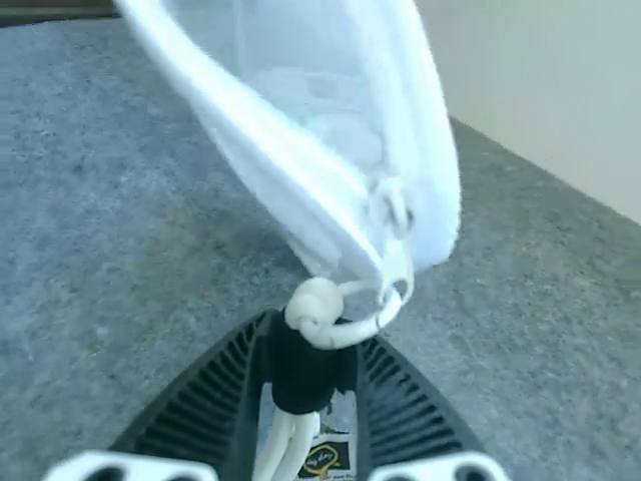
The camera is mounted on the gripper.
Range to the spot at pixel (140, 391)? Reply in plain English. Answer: The spot at pixel (140, 391) appears at a camera distance of 20.3 centimetres.
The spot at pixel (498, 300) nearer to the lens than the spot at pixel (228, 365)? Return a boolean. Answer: False
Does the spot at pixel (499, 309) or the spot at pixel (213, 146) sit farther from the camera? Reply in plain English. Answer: Of the spot at pixel (499, 309) and the spot at pixel (213, 146), the more remote from the camera is the spot at pixel (213, 146).
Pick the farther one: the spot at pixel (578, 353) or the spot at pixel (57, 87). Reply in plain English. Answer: Checking the spot at pixel (578, 353) against the spot at pixel (57, 87), the farther from the camera turns out to be the spot at pixel (57, 87).
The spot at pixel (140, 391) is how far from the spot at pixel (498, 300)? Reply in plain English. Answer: Between the spot at pixel (498, 300) and the spot at pixel (140, 391), the distance is 21.1 centimetres.
